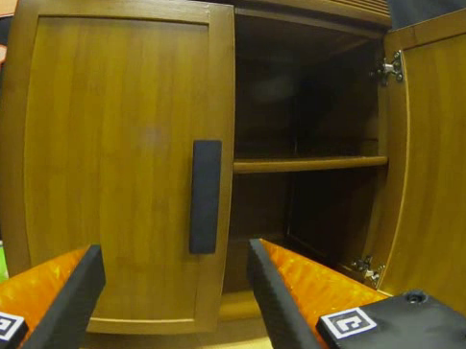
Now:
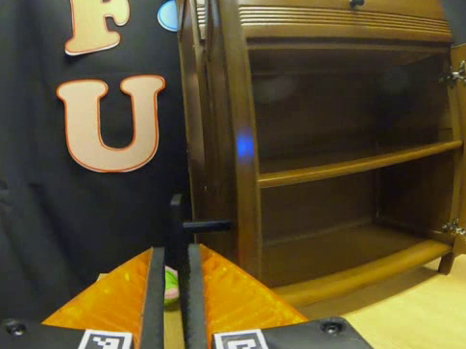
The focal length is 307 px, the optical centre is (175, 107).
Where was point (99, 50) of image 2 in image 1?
[9, 15]
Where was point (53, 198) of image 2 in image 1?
out of view
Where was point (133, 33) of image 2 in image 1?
hidden
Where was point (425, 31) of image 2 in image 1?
[345, 4]
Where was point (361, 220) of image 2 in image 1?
[266, 234]
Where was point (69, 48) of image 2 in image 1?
out of view
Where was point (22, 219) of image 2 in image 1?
out of view
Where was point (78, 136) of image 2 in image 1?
out of view
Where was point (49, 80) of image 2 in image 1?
out of view
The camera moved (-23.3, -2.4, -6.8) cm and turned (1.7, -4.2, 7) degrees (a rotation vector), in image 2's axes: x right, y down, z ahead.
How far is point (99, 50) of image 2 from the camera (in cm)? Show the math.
Same point in image 1: (9, 15)
Lens distortion: too large to triangulate
Depth by eye ≈ 89.2 cm
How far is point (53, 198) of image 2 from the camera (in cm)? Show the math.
Same point in image 1: out of view, so can't triangulate
Depth by eye ≈ 88.1 cm
